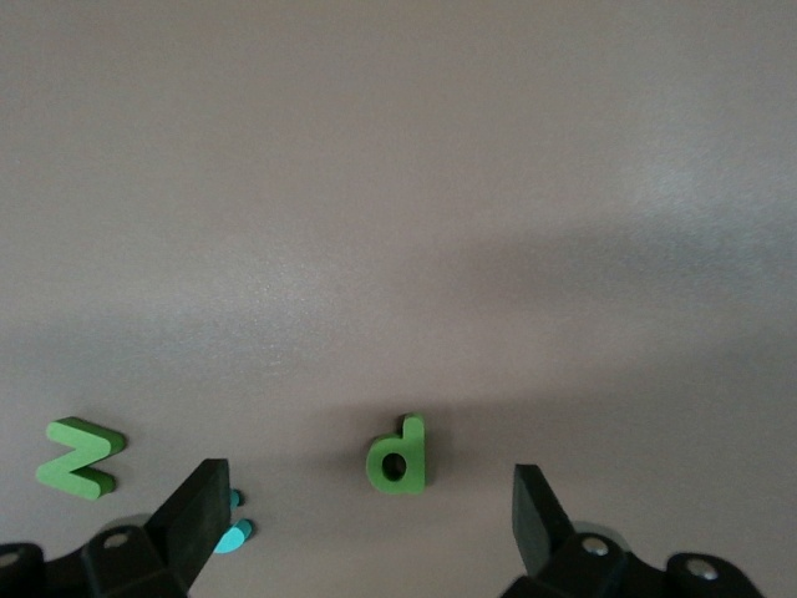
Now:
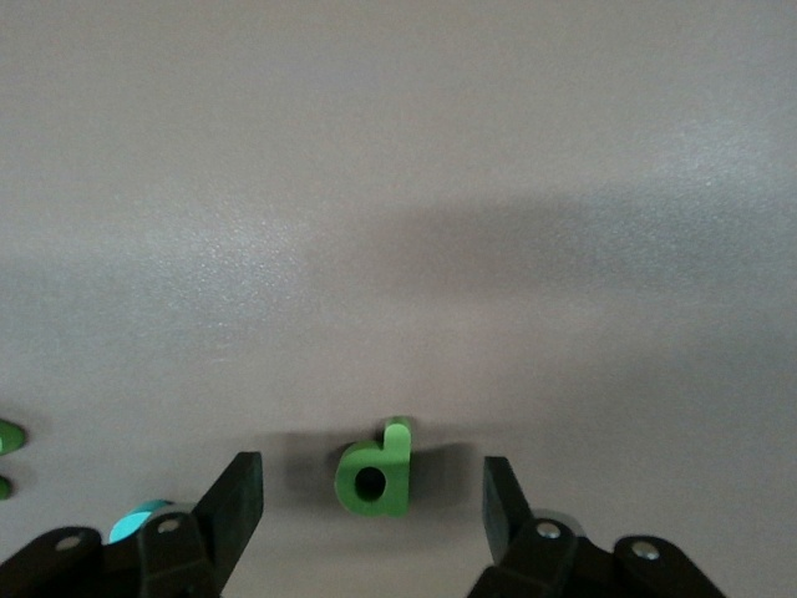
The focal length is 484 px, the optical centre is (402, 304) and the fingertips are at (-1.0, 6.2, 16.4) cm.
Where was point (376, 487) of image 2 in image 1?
[399, 468]
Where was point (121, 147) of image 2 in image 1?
[194, 216]
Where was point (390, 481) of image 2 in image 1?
[409, 464]
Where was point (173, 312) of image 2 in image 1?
[236, 338]
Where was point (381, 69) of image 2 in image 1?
[386, 145]
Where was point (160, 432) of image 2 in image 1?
[228, 434]
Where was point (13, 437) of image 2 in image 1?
[116, 443]
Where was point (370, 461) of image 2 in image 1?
[393, 448]
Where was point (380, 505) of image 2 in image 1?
[403, 483]
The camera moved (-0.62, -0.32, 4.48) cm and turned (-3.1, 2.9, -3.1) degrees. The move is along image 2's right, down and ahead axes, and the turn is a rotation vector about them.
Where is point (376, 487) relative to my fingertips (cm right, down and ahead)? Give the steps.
In image 1: (399, 468)
Lens distortion: small
With the camera's turn undone = (399, 468) rotated by (3.1, -2.9, 3.1) degrees = (367, 439)
Parallax in y = 439 - 487 = -48 px
Pixels from centre = 439 - 304 = 135 px
Depth = (focal length * move down - pixels from centre * move ahead) / parallax = (484 * (-0.32) - 135 * 4.48) / (-48) = (-154.88 - 604.8) / (-48) = -759.68 / (-48) = 15.8 cm
Right of the camera = (x - centre x) * depth / focal length = (376 - 402) * 15.8 / 484 = -0.8 cm
Down from the camera = (y - centre y) * depth / focal length = (487 - 304) * 15.8 / 484 = 6.0 cm
From the fingertips = (right, down, depth) - fingertips = (-0.8, 6.0, 15.8) - (-1.0, 6.2, 16.4) = (0.2, -0.2, -0.6) cm
Would closing now pinch that exact spot? yes
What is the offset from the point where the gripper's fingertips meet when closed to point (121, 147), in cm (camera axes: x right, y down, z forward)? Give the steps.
In image 1: (194, 216)
Lens distortion: small
With the camera's turn undone = (194, 216) rotated by (3.1, -2.9, 3.1) degrees = (168, 174)
Parallax in x = 168 - 121 = 47 px
Pixels from centre = 168 - 402 = -234 px
Depth = (focal length * move right - pixels from centre * move ahead) / parallax = (484 * (-0.62) - (-234) * 4.48) / 47 = (-300.08 - (-1048.32)) / 47 = 748.24 / 47 = 15.9 cm
Right of the camera = (x - centre x) * depth / focal length = (121 - 402) * 15.9 / 484 = -9.2 cm
Down from the camera = (y - centre y) * depth / focal length = (147 - 304) * 15.9 / 484 = -5.2 cm
From the fingertips = (right, down, depth) - fingertips = (-9.2, -5.2, 15.9) - (-1.0, 6.2, 16.4) = (-8.2, -11.4, -0.5) cm
Would closing now pinch that exact spot? no
